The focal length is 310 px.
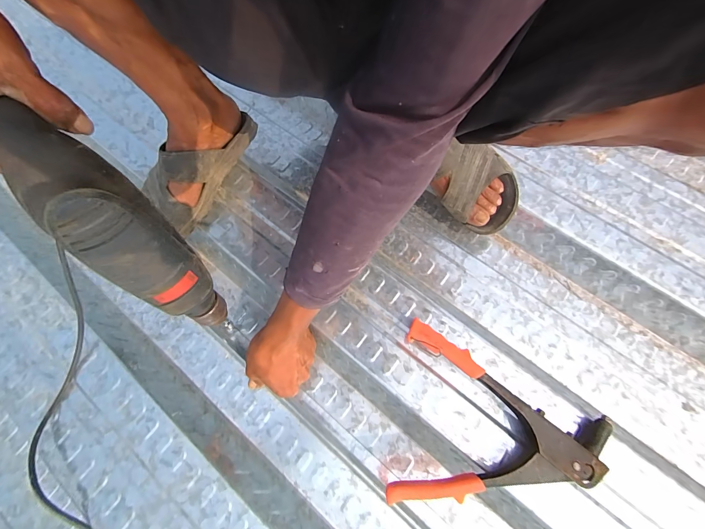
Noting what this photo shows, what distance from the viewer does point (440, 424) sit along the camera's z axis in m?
0.37

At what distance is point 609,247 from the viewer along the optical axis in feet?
1.44

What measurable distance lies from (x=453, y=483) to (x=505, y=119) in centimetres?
36.5

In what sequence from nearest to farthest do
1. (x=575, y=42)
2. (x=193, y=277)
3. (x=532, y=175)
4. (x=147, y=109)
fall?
(x=575, y=42), (x=193, y=277), (x=532, y=175), (x=147, y=109)

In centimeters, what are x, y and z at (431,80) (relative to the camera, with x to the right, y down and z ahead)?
(4.2, -9.8, 16.5)

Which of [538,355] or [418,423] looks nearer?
[418,423]

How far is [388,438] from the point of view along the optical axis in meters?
0.41

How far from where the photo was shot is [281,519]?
354 mm

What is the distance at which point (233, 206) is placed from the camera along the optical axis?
49.2 cm

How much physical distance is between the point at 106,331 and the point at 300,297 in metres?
0.33

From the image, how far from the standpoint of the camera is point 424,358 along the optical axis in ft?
1.32

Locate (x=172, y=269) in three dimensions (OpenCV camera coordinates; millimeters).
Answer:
(-159, 4, 272)

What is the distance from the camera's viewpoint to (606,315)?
0.46 m

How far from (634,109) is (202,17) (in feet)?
0.96

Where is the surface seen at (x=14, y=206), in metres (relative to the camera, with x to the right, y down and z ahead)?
(-0.605, -0.104, 0.553)

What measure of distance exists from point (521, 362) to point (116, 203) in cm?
46.7

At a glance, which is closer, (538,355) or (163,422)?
(163,422)

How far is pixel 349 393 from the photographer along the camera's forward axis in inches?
17.10

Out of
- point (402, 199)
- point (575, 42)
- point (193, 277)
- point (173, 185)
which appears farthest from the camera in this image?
point (173, 185)

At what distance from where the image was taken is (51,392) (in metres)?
0.40

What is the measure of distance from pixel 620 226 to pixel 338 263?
444 mm

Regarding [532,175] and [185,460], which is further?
[532,175]

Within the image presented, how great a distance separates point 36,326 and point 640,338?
2.806 feet
